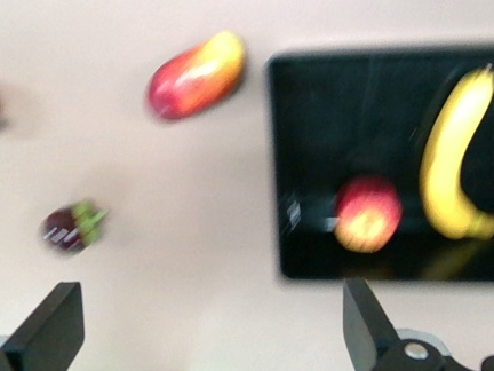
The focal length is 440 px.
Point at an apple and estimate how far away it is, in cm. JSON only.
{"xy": [368, 200], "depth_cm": 46.7}
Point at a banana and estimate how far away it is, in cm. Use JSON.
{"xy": [452, 214], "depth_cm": 48.8}
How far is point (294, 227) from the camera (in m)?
0.552
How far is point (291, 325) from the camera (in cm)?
60.3
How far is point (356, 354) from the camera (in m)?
0.133
